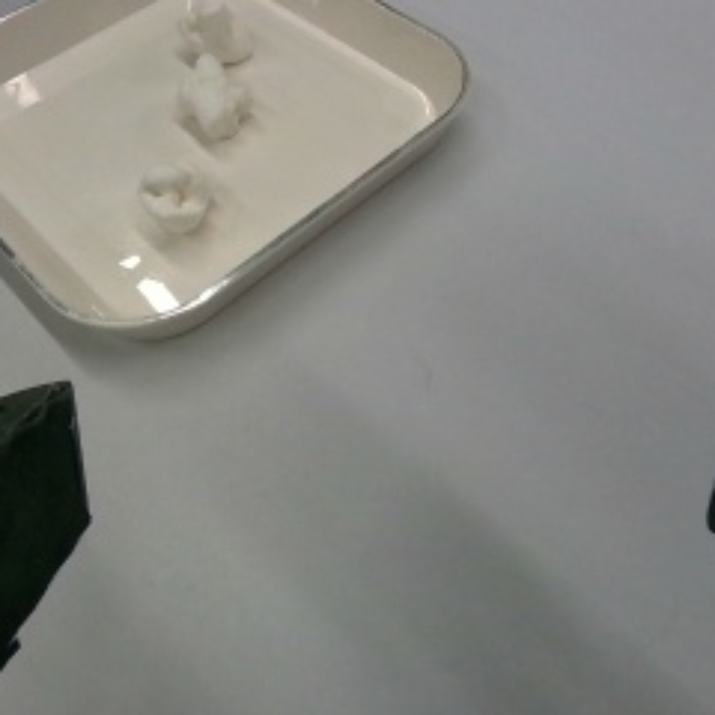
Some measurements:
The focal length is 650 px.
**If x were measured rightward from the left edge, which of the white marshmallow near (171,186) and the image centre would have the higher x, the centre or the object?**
The centre

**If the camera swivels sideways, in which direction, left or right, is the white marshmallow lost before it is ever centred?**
Right

